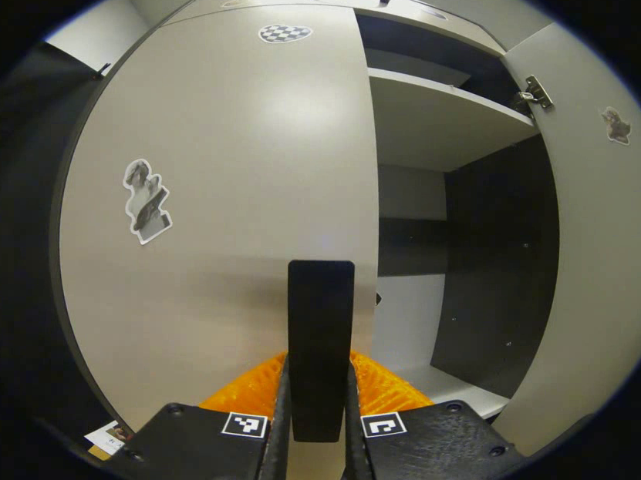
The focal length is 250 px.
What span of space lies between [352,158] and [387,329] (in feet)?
1.357

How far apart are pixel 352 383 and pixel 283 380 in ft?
0.107

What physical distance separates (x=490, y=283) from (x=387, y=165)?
0.289 m

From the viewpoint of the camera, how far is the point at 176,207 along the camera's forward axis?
12.6 cm

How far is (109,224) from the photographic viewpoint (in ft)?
0.389

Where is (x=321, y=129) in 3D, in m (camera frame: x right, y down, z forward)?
(0.000, -0.076, 0.136)

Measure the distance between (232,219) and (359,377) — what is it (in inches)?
4.48

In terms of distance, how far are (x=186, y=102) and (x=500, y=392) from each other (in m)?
0.538

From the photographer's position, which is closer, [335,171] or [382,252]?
[335,171]

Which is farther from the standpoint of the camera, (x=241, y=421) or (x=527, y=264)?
(x=527, y=264)

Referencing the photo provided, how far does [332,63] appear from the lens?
138 millimetres

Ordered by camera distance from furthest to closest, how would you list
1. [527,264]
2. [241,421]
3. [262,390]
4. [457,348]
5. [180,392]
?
[457,348], [527,264], [180,392], [262,390], [241,421]

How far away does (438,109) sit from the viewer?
0.660 feet

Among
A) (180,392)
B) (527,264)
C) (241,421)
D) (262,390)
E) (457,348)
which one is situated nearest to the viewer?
(241,421)

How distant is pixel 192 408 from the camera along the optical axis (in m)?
0.059

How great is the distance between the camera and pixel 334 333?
0.103m

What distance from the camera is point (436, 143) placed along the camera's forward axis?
0.293 metres

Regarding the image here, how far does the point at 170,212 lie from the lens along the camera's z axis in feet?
0.410

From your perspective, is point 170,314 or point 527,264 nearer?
point 170,314

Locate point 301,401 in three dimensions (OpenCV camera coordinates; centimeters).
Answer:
(-1.0, 9.7, 10.4)

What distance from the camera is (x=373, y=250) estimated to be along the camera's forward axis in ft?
0.450

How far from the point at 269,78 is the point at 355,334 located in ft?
0.647

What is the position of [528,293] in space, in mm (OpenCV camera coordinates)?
(271, 76, 228)
